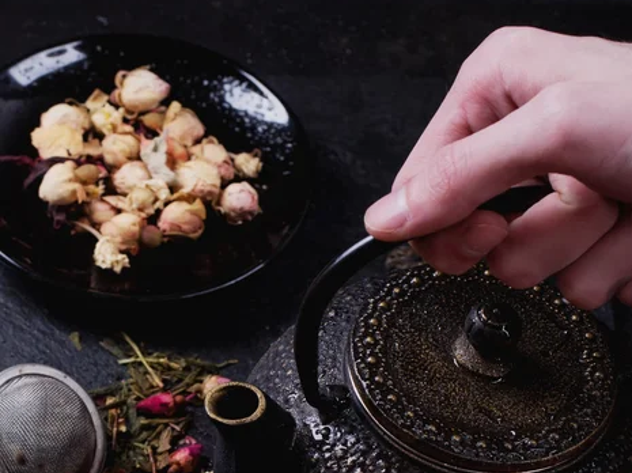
The segment joining the teapot handle at (377, 249) and the cast iron teapot at (454, 454) has a length of 65 mm.
The cast iron teapot sits 448 mm from the camera.
